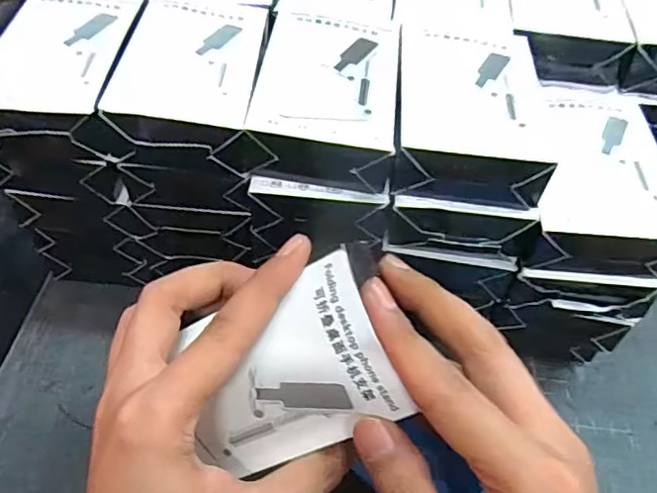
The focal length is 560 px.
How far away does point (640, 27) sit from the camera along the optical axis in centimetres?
35.8

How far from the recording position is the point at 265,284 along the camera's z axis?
0.206 m

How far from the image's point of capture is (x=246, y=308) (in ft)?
0.666

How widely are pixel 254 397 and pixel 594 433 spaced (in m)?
0.219

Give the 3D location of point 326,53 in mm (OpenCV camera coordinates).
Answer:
(-3, -98, 314)

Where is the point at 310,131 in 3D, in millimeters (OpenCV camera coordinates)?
(-10, -51, 270)

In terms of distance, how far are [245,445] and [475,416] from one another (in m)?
0.097

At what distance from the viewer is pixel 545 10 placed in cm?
37.0

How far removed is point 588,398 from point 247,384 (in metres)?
0.229

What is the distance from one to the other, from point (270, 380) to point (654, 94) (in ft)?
0.968

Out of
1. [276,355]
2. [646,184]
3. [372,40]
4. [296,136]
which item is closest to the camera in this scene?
[276,355]

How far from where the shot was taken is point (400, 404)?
200 mm

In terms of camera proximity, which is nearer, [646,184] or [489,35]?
[646,184]

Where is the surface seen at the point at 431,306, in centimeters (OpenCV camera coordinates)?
(3.9, 2.4, 21.7)

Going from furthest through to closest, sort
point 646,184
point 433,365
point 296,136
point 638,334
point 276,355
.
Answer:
point 638,334 > point 646,184 > point 296,136 > point 276,355 > point 433,365

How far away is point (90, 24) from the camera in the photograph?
0.319 m

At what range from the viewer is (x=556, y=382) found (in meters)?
0.348

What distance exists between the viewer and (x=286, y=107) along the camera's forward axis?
0.907ft

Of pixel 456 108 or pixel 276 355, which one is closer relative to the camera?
pixel 276 355

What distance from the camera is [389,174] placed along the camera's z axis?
0.284 meters

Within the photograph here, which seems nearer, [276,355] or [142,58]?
[276,355]

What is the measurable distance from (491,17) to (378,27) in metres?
0.071

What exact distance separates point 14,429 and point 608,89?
40.1 cm
